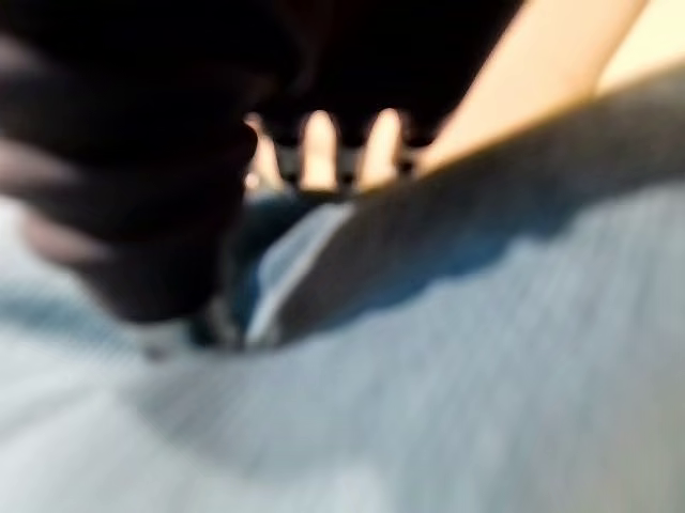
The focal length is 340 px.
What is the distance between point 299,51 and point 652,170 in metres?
0.143

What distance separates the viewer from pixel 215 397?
0.100m

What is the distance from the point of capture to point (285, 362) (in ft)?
0.345

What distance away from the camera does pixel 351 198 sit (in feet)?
0.451

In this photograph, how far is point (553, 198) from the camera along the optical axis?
12.5 cm

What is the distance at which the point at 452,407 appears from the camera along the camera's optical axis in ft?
0.307

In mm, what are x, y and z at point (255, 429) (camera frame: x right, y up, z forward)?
(-20, -44, 95)

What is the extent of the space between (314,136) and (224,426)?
134mm

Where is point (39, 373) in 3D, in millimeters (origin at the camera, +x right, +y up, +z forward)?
(-91, -32, 107)

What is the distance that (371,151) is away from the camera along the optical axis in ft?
0.502

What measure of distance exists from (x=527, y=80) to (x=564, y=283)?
135mm

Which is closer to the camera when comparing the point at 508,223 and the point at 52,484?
the point at 52,484

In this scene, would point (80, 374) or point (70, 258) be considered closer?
point (70, 258)

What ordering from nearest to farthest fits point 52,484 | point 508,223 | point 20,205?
point 20,205
point 52,484
point 508,223

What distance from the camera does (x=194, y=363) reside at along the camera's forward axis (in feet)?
0.351

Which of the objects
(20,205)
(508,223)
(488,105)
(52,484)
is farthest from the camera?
(488,105)

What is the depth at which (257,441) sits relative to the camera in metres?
0.093

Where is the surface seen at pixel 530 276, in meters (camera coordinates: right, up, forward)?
(0.067, -0.001, 0.112)

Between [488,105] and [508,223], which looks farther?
[488,105]

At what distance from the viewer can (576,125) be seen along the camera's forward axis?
13.7cm

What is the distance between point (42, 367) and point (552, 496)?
0.491 ft

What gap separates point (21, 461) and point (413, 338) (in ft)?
0.377

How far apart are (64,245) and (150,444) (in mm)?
57
